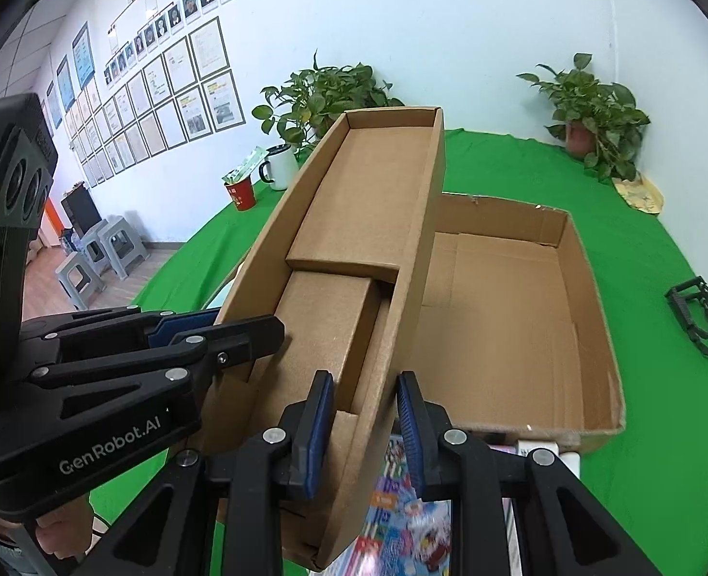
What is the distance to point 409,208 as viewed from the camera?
0.526ft

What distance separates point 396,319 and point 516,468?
2.60 inches

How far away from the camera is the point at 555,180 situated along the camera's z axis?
0.618 meters

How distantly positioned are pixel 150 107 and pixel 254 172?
144.7cm

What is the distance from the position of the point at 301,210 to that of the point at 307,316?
6.7 centimetres

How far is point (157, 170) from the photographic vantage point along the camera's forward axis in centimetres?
174.1

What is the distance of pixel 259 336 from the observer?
0.130m

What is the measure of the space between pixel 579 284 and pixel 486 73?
0.956 m

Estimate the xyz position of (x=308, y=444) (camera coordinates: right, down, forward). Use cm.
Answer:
(-1.3, 4.4, 7.5)

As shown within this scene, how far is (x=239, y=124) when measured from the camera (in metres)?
1.307

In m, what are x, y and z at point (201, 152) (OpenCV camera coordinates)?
(-0.938, -0.835, 1.513)

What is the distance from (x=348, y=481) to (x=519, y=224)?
457 millimetres

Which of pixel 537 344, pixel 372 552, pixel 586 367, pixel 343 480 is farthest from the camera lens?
pixel 537 344

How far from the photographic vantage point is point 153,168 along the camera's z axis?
5.718ft

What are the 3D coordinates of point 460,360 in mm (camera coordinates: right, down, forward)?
(117, 80, 307)

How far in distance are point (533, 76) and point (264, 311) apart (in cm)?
112.8

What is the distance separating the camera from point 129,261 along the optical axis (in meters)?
2.283

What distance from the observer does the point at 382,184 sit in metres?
0.175

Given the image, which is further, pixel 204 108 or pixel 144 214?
pixel 144 214

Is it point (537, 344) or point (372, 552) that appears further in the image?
point (537, 344)

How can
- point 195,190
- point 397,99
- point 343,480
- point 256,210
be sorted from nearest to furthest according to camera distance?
point 343,480, point 256,210, point 397,99, point 195,190

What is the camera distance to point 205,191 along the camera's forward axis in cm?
172.3

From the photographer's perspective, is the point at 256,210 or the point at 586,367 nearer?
the point at 586,367
